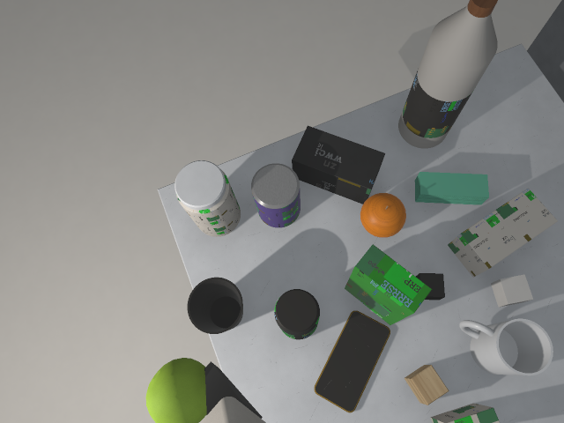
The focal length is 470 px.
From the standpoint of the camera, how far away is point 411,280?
1.920 ft

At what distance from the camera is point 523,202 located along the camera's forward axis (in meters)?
0.718

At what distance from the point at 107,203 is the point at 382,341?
1.211 metres

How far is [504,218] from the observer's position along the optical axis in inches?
28.01

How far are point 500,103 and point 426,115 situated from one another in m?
0.211

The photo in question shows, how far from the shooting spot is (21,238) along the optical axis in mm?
1611

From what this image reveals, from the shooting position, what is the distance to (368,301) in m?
0.708

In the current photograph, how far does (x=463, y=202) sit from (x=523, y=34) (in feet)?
4.329

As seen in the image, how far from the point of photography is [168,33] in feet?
6.073

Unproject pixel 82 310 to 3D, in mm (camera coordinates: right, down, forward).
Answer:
(-648, 322, 1521)

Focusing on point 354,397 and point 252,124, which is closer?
point 354,397

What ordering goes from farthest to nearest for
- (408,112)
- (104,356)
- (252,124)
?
(252,124) → (104,356) → (408,112)

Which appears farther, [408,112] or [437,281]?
[408,112]

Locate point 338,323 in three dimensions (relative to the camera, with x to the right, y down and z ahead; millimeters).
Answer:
(90, 179, 744)

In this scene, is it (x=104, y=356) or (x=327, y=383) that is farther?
(x=104, y=356)

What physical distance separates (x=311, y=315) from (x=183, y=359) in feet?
0.766

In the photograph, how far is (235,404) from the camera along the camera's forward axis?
0.993 ft

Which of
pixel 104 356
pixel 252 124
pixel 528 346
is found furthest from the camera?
pixel 252 124

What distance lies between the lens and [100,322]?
1.505m

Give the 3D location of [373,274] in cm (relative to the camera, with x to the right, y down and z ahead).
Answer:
(11.5, 7.9, 59.0)

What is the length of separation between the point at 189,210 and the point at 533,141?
0.608 meters

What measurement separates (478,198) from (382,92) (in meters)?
1.040

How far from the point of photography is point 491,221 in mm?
711
